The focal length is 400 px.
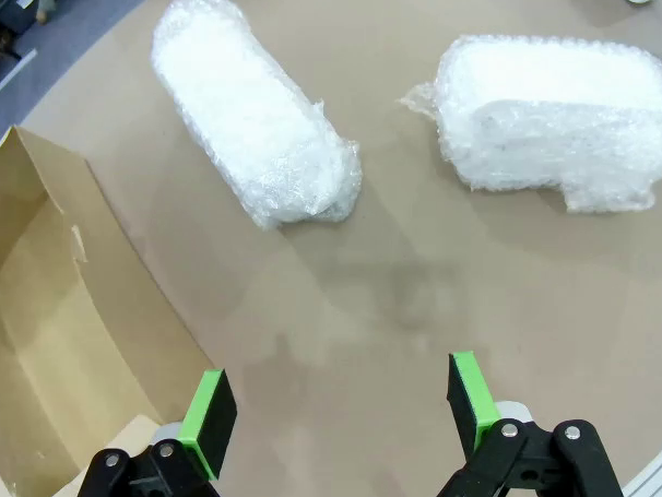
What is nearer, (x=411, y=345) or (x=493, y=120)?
(x=493, y=120)

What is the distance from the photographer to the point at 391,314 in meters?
0.244

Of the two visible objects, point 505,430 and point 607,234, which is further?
point 607,234

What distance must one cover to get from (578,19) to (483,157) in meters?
0.201

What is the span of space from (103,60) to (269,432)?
36.5 centimetres

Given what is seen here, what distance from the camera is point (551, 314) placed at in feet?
0.745

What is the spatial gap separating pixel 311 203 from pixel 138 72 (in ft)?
0.817

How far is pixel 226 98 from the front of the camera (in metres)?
0.194

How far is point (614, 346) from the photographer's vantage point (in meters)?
0.216

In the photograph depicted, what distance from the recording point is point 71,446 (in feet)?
0.872

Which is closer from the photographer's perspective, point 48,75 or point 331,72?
point 331,72

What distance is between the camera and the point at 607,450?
205mm

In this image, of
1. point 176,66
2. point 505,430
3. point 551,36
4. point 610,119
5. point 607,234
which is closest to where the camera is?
point 505,430

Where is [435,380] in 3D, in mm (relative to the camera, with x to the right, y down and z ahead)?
(65, 83, 234)

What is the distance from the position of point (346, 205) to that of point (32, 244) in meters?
0.294

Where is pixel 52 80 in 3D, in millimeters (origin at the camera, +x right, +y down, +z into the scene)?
(-1438, -882, 1571)

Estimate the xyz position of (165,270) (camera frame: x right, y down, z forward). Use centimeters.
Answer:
(-12.1, 1.5, 27.3)

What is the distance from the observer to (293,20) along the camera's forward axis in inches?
11.15

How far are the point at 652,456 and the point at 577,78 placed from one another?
10.66 inches

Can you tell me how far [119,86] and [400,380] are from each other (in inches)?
13.23

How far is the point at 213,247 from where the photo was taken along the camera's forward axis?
0.269m

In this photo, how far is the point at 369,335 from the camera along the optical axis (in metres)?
0.244

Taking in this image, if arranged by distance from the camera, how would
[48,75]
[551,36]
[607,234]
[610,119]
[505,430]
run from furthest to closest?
[48,75], [551,36], [607,234], [610,119], [505,430]
